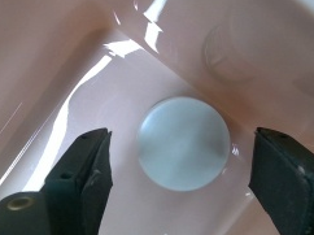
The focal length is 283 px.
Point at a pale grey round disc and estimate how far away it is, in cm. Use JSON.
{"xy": [184, 144], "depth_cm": 16.6}
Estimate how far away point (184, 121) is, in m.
0.164
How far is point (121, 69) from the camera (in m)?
0.169
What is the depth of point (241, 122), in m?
0.173
